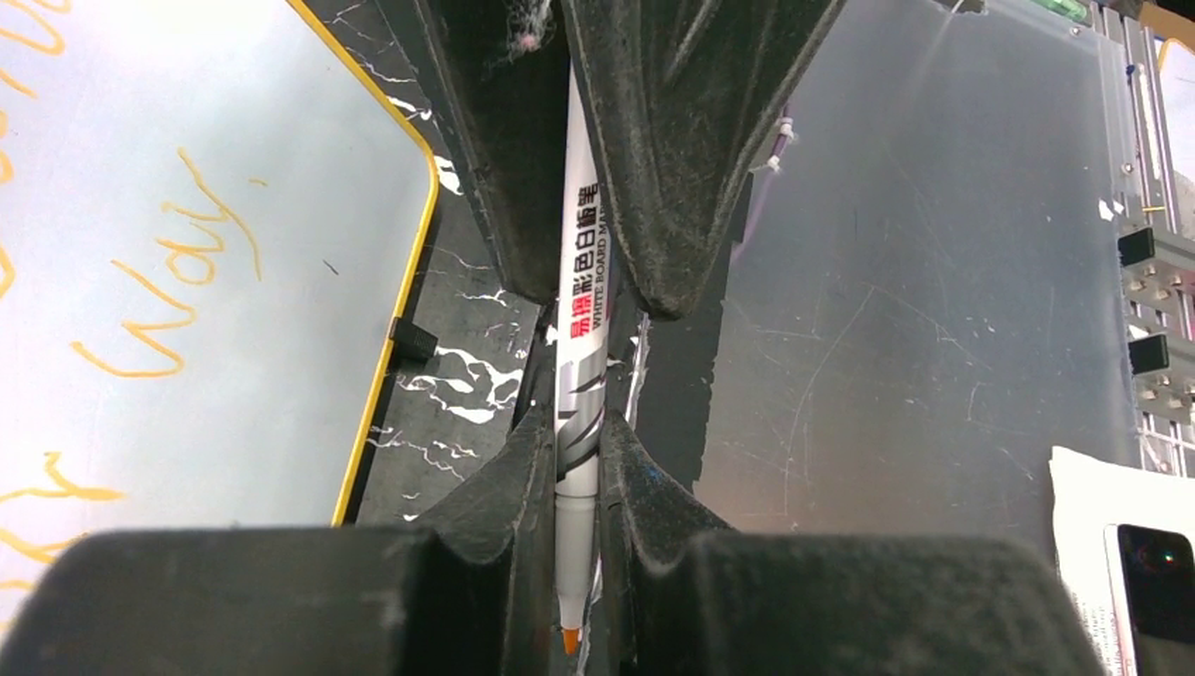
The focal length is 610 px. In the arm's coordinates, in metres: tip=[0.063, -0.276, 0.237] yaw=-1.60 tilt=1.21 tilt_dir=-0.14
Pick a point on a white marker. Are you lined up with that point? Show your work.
White marker: pixel (582, 313)
Going straight down, the gripper lands at: (576, 416)
Error right in the image ≈ -0.007 m
Error up in the image ≈ 0.013 m
Image right, in the arm's axes = (cos(yaw), sin(yaw)) = (cos(-1.60), sin(-1.60)) = (-0.029, -1.000)
Image up, in the arm's axes = (-sin(yaw), cos(yaw)) = (1.000, -0.029)
Move = error right × image right + error up × image up = -0.007 × (-0.029, -1.000) + 0.013 × (1.000, -0.029) = (0.013, 0.007) m
Goal = tip + move = (0.063, -0.276) + (0.013, 0.007) = (0.076, -0.269) m
Length of the move = √(0.013² + 0.007²) = 0.015 m
Lined up (within 0.02 m)? 0.015 < 0.02, so yes
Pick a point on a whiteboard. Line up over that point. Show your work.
Whiteboard: pixel (217, 172)
Going straight down, the gripper lands at: (576, 416)
Error right in the image ≈ -0.123 m
Error up in the image ≈ 0.112 m
Image right, in the arm's axes = (cos(yaw), sin(yaw)) = (cos(-1.60), sin(-1.60)) = (-0.029, -1.000)
Image up, in the arm's axes = (-sin(yaw), cos(yaw)) = (1.000, -0.029)
Move = error right × image right + error up × image up = -0.123 × (-0.029, -1.000) + 0.112 × (1.000, -0.029) = (0.116, 0.120) m
Goal = tip + move = (0.063, -0.276) + (0.116, 0.120) = (0.179, -0.156) m
Length of the move = √(0.116² + 0.120²) = 0.167 m
Lined up before moving (within 0.02 m)? 0.167 ≥ 0.02, so no
